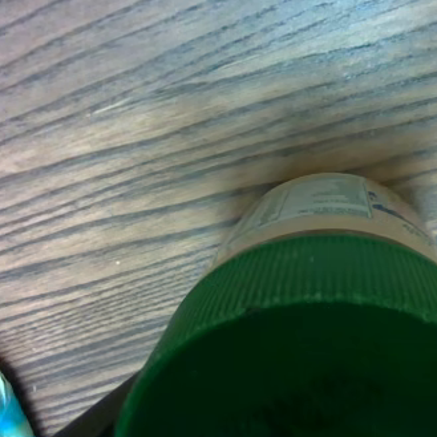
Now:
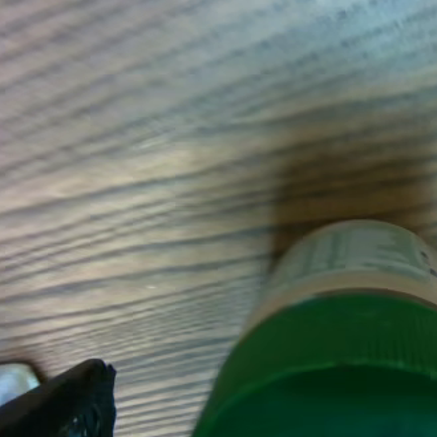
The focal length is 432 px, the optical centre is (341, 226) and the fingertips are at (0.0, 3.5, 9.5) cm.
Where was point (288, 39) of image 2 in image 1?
out of view
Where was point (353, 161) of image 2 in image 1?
[319, 116]
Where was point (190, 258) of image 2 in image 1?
[157, 229]
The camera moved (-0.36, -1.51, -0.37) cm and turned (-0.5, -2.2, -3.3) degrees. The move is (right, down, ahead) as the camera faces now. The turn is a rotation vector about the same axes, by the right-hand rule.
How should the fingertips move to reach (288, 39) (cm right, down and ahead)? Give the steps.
Same point in image 1: out of view, so can't triangulate
Estimated depth ≈ 13.1 cm
Right of the camera = (x - centre x) · depth / focal length = (288 - 341) · 13.1 / 432 = -1.6 cm
Down from the camera = (y - centre y) · depth / focal length = (39 - 226) · 13.1 / 432 = -5.7 cm
From the fingertips = (right, down, depth) - fingertips = (-1.6, -5.7, 13.1) - (0.0, 3.5, 9.5) = (-1.6, -9.2, 3.6) cm
Would closing now pinch that exact spot? no
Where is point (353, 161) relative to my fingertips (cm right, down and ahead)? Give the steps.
Same point in image 1: (319, 116)
Lens distortion: small
With the camera's turn undone = (319, 116) rotated by (0.5, 2.2, 3.3) degrees = (342, 111)
Shift in y = 111 - 161 = -50 px
Pixels from centre = 111 - 226 = -115 px
Depth = (focal length · move down - pixels from centre · move ahead) / shift = (432 · (-1.51) - (-115) · (-0.37)) / (-50) = (-652.32 - 42.55) / (-50) = -694.87 / (-50) = 13.9 cm
Right of the camera = (x - centre x) · depth / focal length = (353 - 341) · 13.9 / 432 = 0.4 cm
Down from the camera = (y - centre y) · depth / focal length = (161 - 226) · 13.9 / 432 = -2.1 cm
From the fingertips = (right, down, depth) - fingertips = (0.4, -2.1, 13.9) - (0.0, 3.5, 9.5) = (0.4, -5.6, 4.4) cm
Would closing now pinch that exact spot? no
